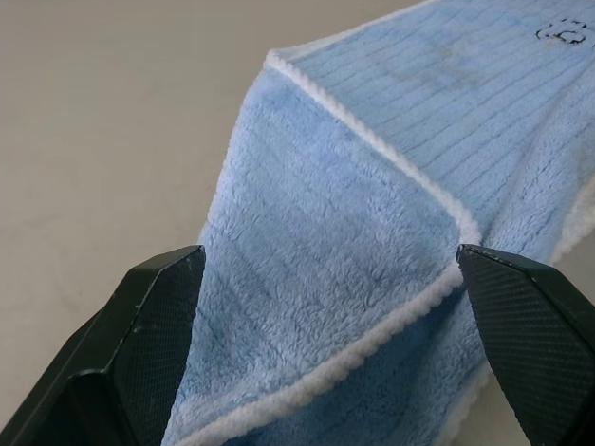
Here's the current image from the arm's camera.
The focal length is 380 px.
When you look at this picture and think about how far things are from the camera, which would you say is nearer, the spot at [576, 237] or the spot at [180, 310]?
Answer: The spot at [180, 310].
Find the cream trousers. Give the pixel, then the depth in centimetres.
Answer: Cream trousers not found.
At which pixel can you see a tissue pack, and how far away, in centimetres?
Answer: Not in the image.
